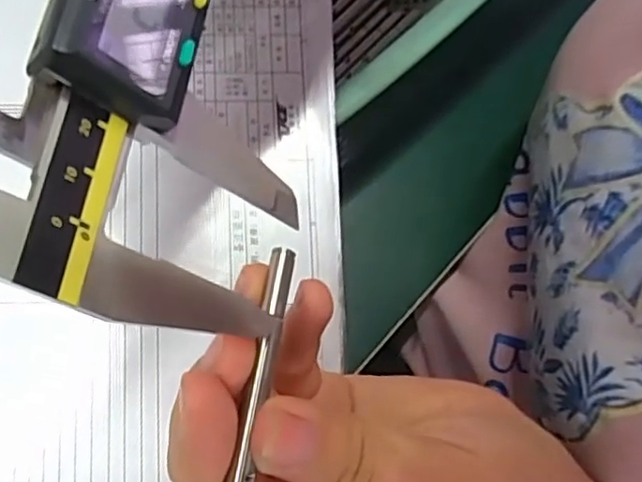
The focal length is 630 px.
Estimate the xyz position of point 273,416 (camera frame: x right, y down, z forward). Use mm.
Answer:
(-11, 39, 139)

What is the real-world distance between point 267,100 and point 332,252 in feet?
0.200

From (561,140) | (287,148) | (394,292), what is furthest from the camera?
(394,292)

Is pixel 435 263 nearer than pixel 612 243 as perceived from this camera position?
No

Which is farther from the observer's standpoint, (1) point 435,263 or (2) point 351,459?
(1) point 435,263

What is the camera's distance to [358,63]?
0.342m

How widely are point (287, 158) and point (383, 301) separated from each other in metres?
0.127

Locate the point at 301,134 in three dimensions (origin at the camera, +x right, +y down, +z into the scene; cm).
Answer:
(-0.9, -3.8, 23.8)

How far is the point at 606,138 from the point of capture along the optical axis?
25.0cm

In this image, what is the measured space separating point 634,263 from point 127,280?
18.8 centimetres

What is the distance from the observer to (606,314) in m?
0.249

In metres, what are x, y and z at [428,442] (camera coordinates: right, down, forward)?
(0.025, 0.050, 0.160)

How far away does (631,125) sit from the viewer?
244mm

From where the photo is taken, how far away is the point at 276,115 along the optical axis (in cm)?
23.8

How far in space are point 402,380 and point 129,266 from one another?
120 millimetres

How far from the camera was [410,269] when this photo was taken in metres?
0.338

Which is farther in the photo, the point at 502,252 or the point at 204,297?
the point at 502,252

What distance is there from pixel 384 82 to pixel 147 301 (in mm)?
175

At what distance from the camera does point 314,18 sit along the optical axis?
252 millimetres

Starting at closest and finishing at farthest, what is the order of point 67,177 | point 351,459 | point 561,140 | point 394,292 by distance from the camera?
point 67,177
point 351,459
point 561,140
point 394,292

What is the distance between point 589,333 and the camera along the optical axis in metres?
0.253

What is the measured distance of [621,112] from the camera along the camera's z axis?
247 millimetres

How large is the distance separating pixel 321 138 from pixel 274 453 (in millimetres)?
133
